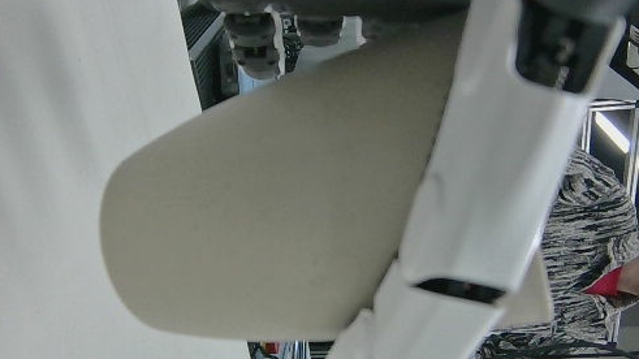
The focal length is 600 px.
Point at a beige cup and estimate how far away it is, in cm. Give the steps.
Location: (266, 208)
Edges: (263, 87), (355, 314)
Span in pixels = sqrt((355 - 263)**2 + (314 - 87)**2) = 245 px
Real span ~ 5.1 cm
Depth = focal length * real span / span in pixels = 600 * 5.1 / 245 = 12.5 cm
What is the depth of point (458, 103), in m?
0.09
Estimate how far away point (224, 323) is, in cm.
12.8
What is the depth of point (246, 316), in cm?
12.5
